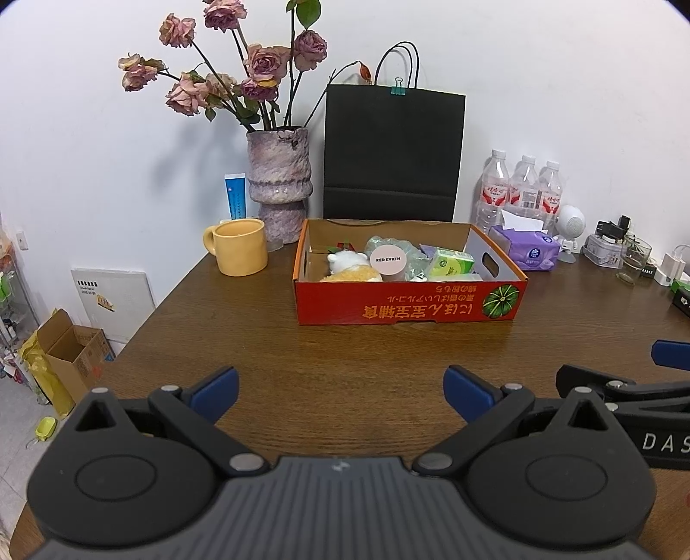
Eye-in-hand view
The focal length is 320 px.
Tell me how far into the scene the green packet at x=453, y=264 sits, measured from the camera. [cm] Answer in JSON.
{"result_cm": 45.1}
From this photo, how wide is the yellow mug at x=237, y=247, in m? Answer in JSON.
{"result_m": 0.091}
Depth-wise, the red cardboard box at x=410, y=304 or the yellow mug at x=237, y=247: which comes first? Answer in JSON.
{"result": "red cardboard box"}
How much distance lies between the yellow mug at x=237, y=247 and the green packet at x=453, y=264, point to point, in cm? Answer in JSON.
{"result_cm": 34.4}
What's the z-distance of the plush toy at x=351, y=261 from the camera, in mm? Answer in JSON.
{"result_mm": 468}
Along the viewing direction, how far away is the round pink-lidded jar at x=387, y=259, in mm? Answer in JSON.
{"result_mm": 474}
